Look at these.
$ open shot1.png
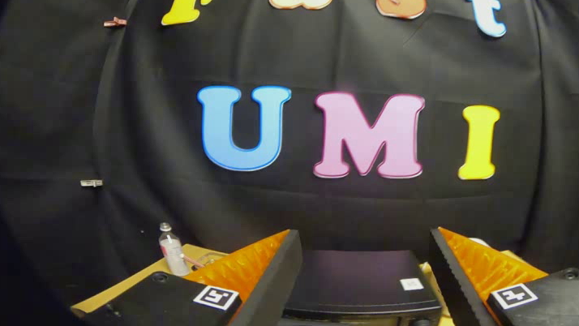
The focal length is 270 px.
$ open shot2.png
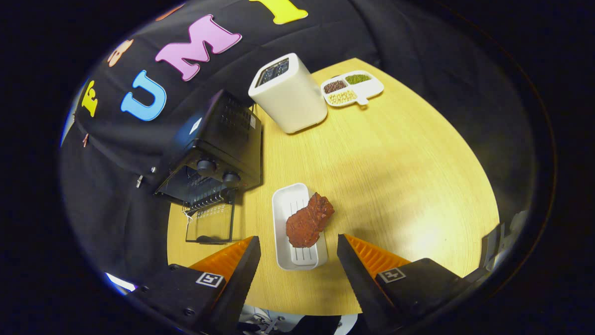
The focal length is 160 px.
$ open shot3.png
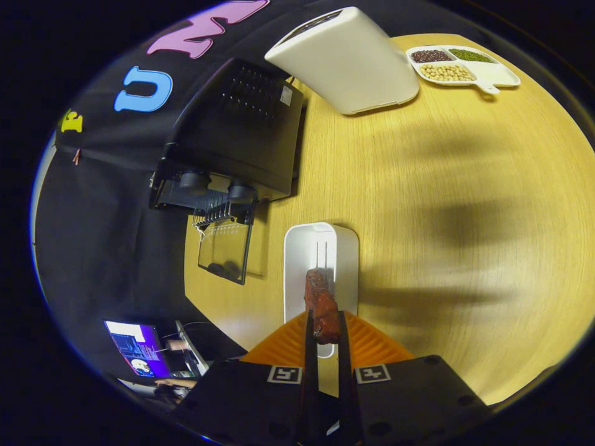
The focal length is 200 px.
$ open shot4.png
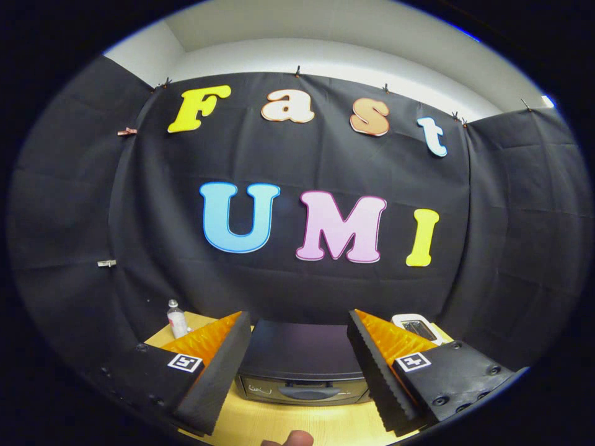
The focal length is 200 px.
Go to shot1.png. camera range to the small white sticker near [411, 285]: 35 centimeters.
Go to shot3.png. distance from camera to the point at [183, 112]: 17 centimeters.
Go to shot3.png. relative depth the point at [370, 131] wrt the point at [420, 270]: 5 centimeters.
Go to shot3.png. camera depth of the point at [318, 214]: 28 centimeters.
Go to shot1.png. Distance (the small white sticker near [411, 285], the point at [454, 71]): 82 centimeters.
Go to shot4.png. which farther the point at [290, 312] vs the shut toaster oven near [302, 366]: The point at [290, 312].
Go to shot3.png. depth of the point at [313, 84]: 19 centimeters.
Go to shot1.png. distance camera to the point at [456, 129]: 76 centimeters.
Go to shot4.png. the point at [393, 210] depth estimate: 81 centimeters.
